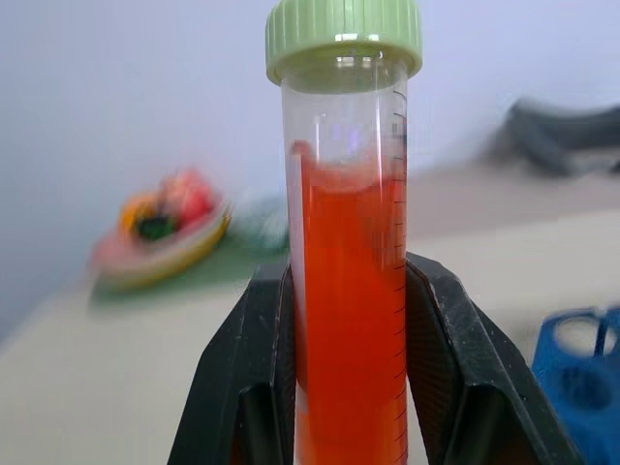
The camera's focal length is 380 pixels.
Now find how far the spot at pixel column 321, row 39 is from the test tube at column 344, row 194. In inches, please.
about 1.1 in
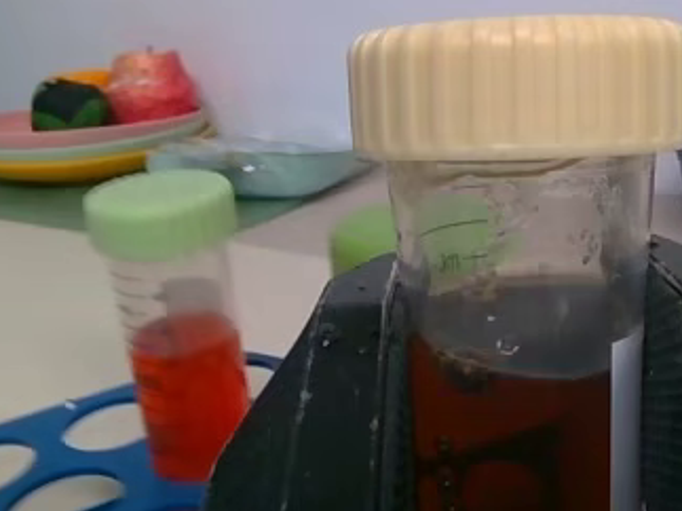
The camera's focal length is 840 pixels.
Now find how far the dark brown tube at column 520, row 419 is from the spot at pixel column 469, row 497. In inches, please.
about 0.4 in
